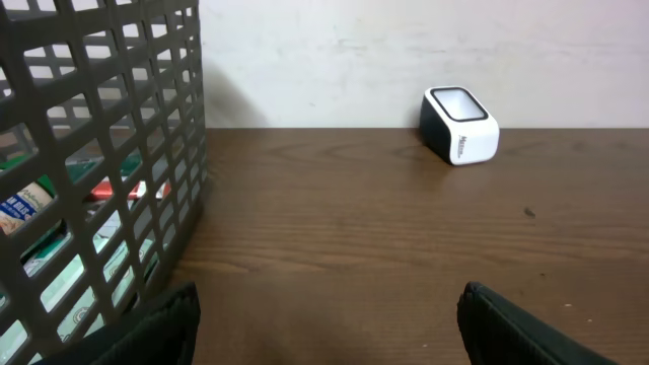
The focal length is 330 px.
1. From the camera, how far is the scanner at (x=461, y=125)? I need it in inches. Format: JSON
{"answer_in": 18.9}
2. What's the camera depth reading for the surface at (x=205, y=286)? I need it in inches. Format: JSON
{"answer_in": 11.9}
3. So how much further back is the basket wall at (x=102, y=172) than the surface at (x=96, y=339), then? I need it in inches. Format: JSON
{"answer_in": 4.3}
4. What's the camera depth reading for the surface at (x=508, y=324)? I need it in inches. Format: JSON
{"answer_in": 2.7}
